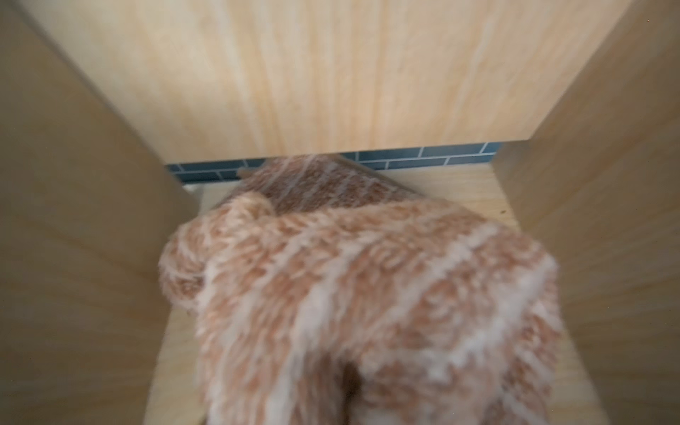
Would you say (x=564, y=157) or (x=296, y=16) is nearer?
(x=296, y=16)

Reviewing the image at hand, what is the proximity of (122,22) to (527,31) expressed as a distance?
13.3 centimetres

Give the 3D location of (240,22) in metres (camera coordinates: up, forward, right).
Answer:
(0.058, 0.076, -0.032)

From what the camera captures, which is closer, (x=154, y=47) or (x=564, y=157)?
(x=154, y=47)

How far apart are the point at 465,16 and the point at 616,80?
0.054m

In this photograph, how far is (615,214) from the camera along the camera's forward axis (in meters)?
0.088

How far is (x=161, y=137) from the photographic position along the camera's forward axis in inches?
4.16

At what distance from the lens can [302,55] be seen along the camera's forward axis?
0.278 feet

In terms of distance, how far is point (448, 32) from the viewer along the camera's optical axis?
83mm

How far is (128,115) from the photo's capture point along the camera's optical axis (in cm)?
9.7

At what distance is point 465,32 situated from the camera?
0.083 metres

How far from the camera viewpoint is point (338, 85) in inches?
3.69

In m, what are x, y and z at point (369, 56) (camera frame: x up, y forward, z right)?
(0.054, 0.087, 0.011)

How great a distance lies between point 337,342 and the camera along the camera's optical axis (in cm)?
5.1

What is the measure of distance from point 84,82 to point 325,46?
0.271 ft

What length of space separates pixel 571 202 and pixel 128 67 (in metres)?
0.177

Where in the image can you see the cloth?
(367, 294)
